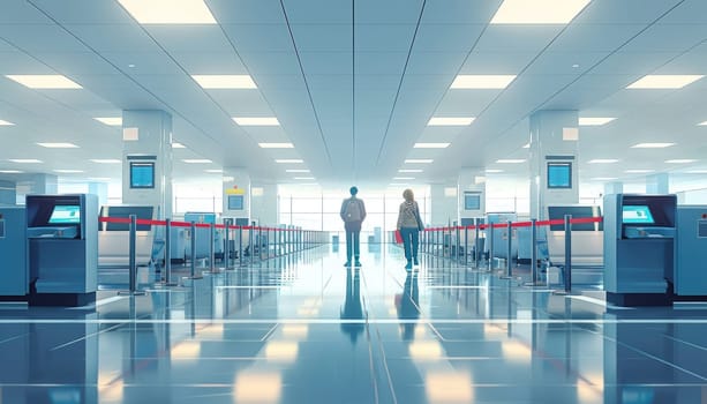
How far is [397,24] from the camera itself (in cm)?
745

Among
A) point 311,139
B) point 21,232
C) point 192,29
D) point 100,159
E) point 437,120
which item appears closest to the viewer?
point 21,232

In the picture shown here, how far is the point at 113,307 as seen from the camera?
608 centimetres

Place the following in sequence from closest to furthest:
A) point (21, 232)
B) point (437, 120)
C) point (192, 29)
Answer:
point (21, 232), point (192, 29), point (437, 120)

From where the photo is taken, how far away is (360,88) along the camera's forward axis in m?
10.9

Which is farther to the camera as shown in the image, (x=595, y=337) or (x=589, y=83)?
(x=589, y=83)

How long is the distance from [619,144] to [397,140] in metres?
7.72

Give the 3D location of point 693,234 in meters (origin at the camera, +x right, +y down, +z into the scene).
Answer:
(3.83, 0.37, 6.43)

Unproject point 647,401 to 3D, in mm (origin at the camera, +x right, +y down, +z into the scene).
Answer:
(1380, 933, 2678)

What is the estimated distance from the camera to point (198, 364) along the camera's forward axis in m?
3.42

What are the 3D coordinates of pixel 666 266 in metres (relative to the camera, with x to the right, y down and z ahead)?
(3.56, 0.73, 6.50)

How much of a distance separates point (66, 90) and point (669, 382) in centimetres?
1146

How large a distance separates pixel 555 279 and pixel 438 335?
659 cm

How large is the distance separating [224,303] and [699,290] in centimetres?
531

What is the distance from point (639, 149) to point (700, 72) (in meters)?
10.9

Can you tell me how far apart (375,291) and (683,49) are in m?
5.97

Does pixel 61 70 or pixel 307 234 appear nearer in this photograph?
pixel 61 70

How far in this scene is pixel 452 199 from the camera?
32.0 m

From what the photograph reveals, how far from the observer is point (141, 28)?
7.59 metres

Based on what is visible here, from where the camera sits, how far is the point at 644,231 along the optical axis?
6.31 meters

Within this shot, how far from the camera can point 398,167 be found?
25078mm

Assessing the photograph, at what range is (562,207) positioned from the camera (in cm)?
988

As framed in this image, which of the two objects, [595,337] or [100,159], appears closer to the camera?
[595,337]
